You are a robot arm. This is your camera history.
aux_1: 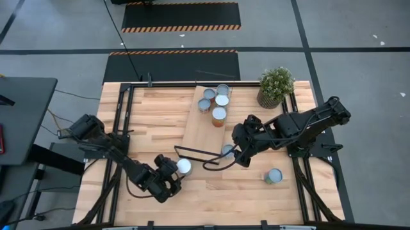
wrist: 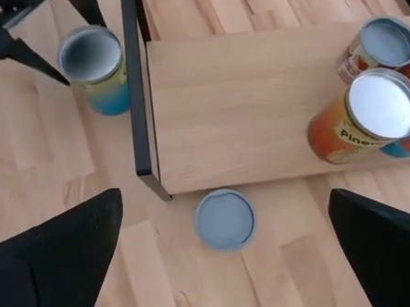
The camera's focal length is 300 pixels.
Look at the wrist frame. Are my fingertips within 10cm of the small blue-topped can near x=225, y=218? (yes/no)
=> No.
